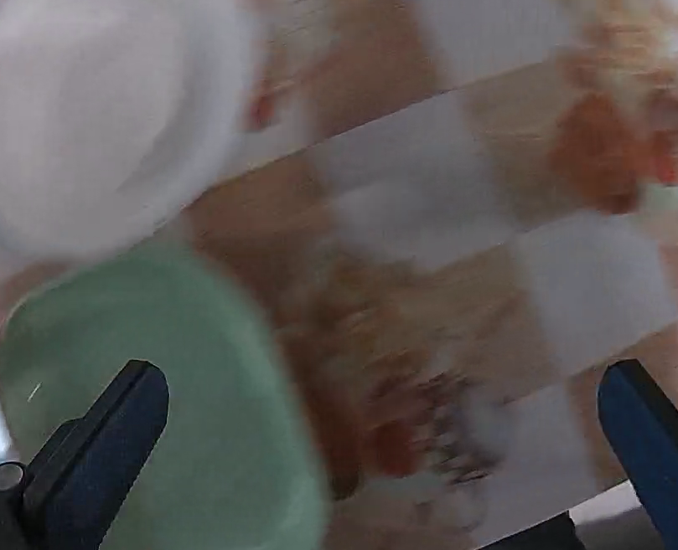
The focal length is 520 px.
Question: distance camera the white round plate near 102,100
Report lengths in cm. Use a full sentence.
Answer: The estimated depth of the white round plate near 102,100 from the camera is 21.9 centimeters.

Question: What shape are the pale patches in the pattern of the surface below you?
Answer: They are roughly square.

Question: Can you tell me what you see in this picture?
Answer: I see a white dish and a pale green dish on a brown-and-white checked cloth with printed pictures, with the dark jaws of my gripper at the lower edges.

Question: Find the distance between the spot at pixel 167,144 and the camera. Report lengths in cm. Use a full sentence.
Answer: The camera depth at the spot at pixel 167,144 is 21.0 centimeters.

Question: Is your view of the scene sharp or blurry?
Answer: It's blurry and rather dim.

